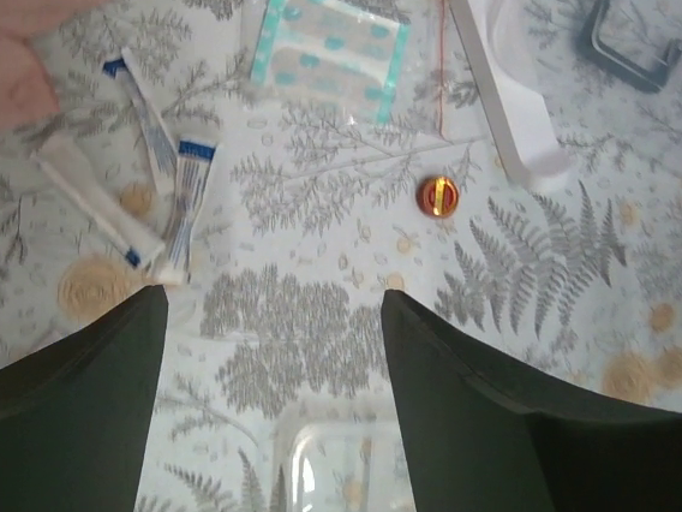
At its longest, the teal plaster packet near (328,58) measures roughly 9 centimetres.
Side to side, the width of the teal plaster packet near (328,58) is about 6 centimetres.
